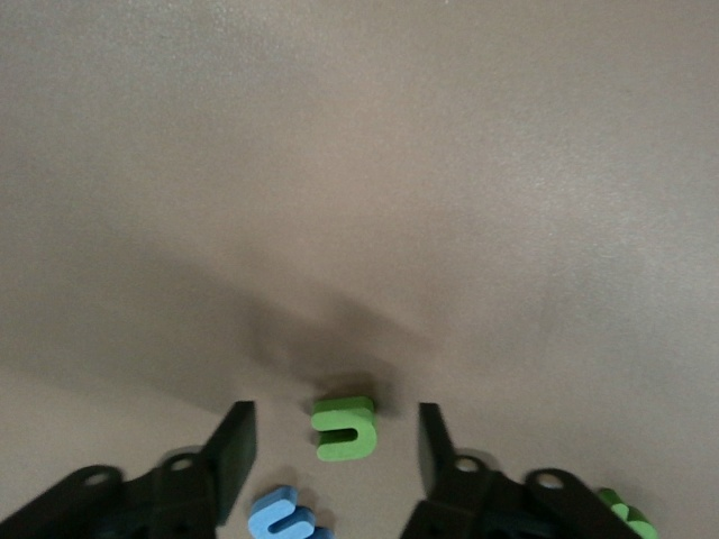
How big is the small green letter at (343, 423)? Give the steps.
Actual size: about 2.5 cm
Opposite edges: (341, 398), (348, 460)
Size in the image = sqrt((348 - 341)^2 + (460 - 398)^2) = 62 px
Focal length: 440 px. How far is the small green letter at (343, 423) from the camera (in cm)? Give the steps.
Distance from the camera = focal length * actual size / size in the image = 440 * 2.5 / 62 = 17.7 cm
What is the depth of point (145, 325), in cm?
15.8
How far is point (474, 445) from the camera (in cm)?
17.7
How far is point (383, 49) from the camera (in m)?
0.133
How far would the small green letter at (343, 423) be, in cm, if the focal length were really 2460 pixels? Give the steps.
Distance from the camera = focal length * actual size / size in the image = 2460 * 2.5 / 62 = 99.2 cm
